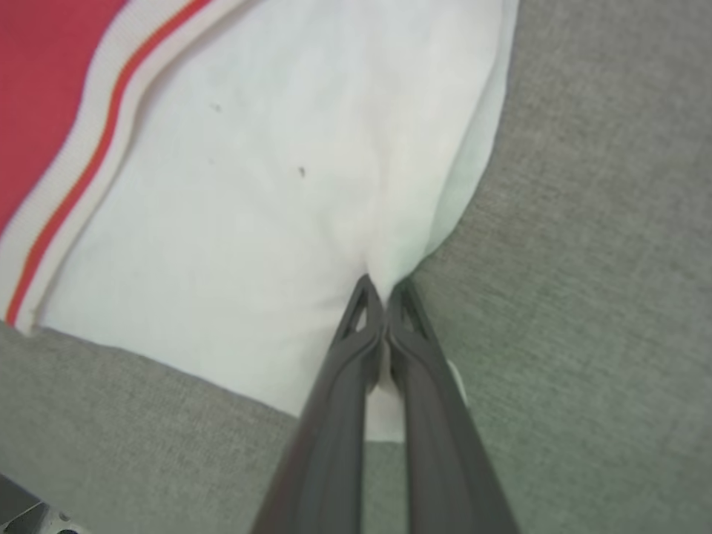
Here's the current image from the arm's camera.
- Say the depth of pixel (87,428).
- 11cm
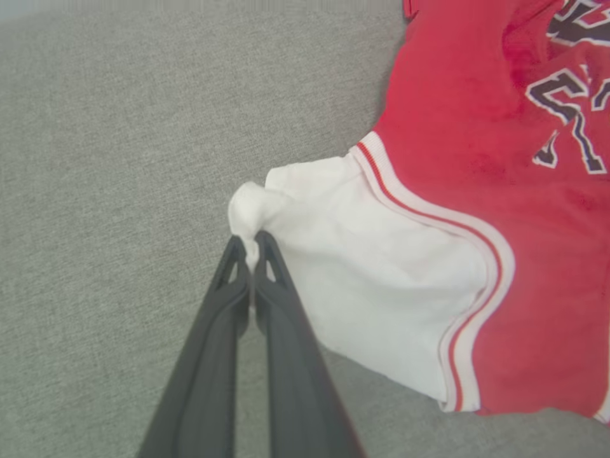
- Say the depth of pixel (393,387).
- 16cm
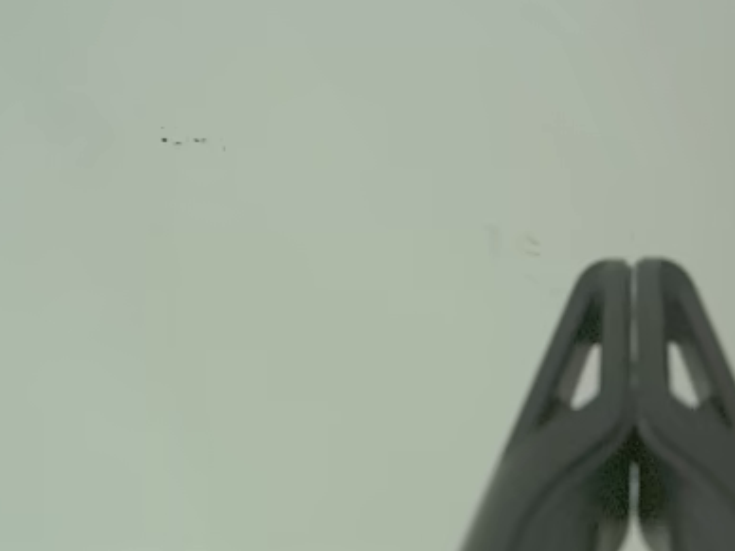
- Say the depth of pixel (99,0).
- 56cm
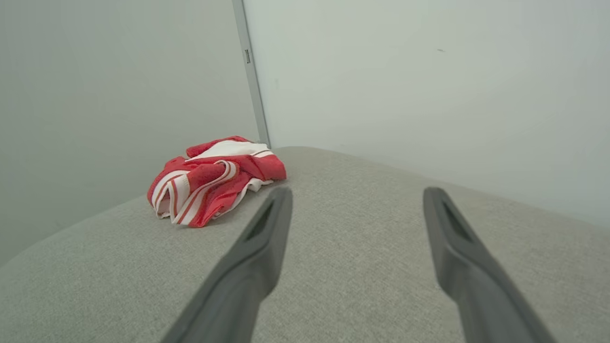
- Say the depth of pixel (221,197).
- 42cm
